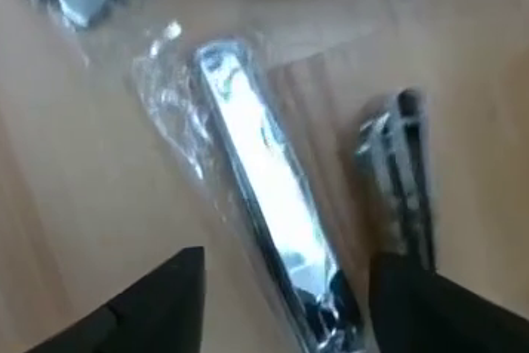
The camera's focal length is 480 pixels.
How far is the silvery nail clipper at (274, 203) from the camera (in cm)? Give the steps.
Physical size ~ 1.6 cm
Endpoints: (247, 215), (310, 190)
Apparent size = sqrt((310 - 247)**2 + (215 - 190)**2) = 68 px
Distance = focal length * physical size / apparent size = 480 * 1.6 / 68 = 11.3 cm
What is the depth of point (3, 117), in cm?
10.8
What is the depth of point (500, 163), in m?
0.12
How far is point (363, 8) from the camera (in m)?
0.12
